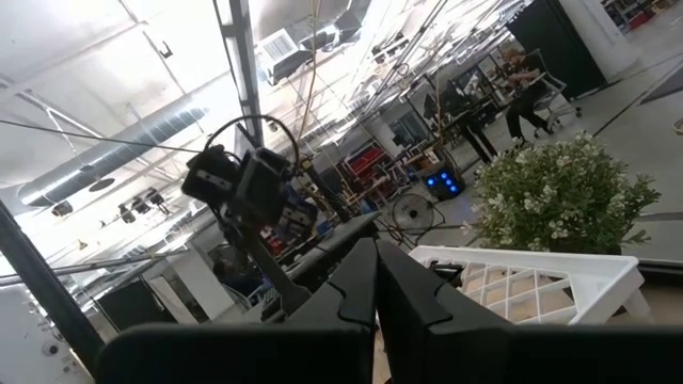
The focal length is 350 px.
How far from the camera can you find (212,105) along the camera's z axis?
11.338 ft

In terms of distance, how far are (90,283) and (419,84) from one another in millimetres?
4512

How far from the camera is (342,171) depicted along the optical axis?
425.1 cm

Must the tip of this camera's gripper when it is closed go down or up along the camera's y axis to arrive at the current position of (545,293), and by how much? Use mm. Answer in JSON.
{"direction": "down", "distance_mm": 58}

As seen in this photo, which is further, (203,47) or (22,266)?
(203,47)

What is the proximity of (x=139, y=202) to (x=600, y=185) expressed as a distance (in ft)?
14.999

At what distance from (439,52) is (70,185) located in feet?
13.752

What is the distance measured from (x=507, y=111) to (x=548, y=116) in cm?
49.4

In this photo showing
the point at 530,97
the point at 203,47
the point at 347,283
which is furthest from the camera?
the point at 530,97

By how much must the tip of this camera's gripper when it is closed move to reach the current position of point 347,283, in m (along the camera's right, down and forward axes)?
(-0.009, 0.000, -0.036)

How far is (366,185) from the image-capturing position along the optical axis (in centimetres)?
424.2

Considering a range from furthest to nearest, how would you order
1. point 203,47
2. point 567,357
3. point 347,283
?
point 203,47 → point 347,283 → point 567,357

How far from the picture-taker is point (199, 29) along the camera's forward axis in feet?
9.425

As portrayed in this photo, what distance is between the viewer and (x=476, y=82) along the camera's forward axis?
4196mm

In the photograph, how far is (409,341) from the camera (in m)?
0.068

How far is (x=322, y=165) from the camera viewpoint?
4244 millimetres

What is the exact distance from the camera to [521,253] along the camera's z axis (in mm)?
331

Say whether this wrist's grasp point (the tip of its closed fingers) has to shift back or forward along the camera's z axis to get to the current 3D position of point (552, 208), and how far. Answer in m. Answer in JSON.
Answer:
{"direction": "forward", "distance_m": 0.245}

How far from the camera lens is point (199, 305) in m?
3.945

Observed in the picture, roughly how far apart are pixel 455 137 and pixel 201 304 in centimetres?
358.2

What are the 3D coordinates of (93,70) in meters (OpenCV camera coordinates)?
(-1.902, -0.945, 2.623)

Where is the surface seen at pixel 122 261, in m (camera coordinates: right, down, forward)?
(-2.549, 0.786, 3.986)

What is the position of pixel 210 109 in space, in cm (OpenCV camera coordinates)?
(-131.3, -85.1, 345.8)

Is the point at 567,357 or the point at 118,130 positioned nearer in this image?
the point at 567,357

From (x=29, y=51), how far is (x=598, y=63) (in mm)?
5556

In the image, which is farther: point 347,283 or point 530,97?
point 530,97

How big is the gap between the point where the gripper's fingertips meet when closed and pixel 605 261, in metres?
0.223
